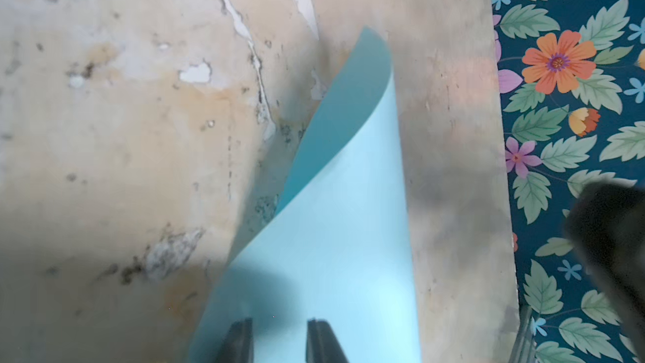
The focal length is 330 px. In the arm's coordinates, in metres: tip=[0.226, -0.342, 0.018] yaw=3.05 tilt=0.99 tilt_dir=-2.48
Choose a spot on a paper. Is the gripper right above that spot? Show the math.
Paper: at (354, 196)
Spot straight below the gripper: (275, 333)
Offset right in the picture: about 0.034 m
Offset up in the picture: about 0.038 m
Picture right, in the arm's axes = (cos(yaw), sin(yaw)) = (cos(3.05), sin(3.05)) = (-0.996, 0.091)
Picture up, in the arm's axes = (-sin(yaw), cos(yaw)) = (-0.091, -0.996)
Move = offset right * picture right + offset up * picture up = 0.034 * (-0.996, 0.091) + 0.038 * (-0.091, -0.996) = (-0.037, -0.035) m
Target = tip + move = (0.226, -0.342) + (-0.037, -0.035) = (0.189, -0.377) m
Distance to move = sqrt((-0.037)^2 + (-0.035)^2) = 0.051 m
Lined up (within 0.02 m)? 0.051 >= 0.02, so no
